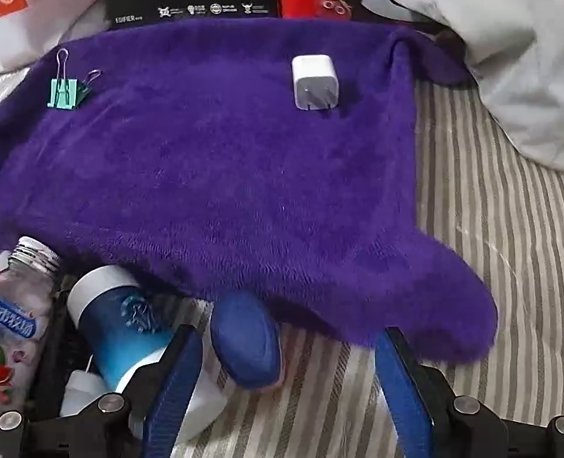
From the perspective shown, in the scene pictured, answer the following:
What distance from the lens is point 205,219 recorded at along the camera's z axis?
0.184 m

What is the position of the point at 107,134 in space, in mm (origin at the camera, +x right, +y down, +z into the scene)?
(-126, -68, 233)

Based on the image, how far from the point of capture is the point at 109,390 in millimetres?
127

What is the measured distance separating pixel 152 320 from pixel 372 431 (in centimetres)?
9.7

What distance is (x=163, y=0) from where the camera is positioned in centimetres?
31.8

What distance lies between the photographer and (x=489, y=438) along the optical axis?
56 mm

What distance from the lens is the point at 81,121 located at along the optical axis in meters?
0.249

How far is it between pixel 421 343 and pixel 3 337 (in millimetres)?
179

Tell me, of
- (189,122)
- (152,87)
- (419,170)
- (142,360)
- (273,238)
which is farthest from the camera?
(152,87)

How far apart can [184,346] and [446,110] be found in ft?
0.744

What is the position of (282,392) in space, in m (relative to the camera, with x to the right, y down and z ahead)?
(0.000, 0.066, 0.137)

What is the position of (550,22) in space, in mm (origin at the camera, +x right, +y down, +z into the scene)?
(138, -109, 126)

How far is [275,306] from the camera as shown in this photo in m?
0.142

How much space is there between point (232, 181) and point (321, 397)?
12.0 centimetres

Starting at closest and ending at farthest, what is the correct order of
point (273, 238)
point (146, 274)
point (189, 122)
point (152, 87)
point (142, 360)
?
1. point (142, 360)
2. point (146, 274)
3. point (273, 238)
4. point (189, 122)
5. point (152, 87)

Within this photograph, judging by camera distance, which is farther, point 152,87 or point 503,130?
point 152,87

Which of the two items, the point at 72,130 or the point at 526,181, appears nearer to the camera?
the point at 526,181

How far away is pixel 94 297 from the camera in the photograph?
13.1 centimetres

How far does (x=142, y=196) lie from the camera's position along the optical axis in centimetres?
19.7

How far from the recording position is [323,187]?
18.9 cm

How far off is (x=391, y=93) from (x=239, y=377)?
6.73 inches

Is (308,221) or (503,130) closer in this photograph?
(308,221)

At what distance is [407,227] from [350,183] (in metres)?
0.062
